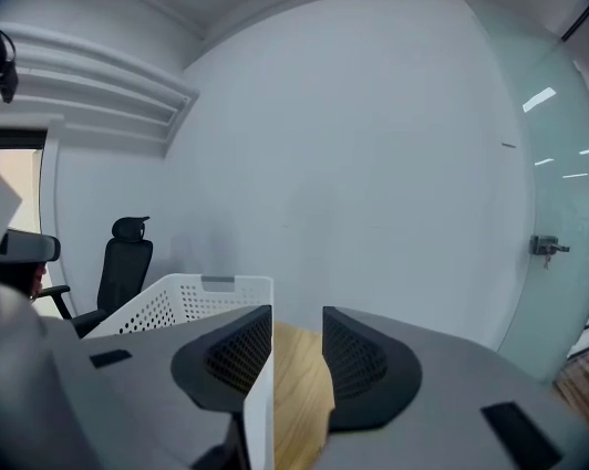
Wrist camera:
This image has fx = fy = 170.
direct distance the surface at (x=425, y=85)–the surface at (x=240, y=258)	129 centimeters
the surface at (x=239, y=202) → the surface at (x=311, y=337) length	76 centimeters
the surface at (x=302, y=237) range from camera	79 centimeters
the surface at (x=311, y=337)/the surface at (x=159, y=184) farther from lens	The surface at (x=159, y=184)
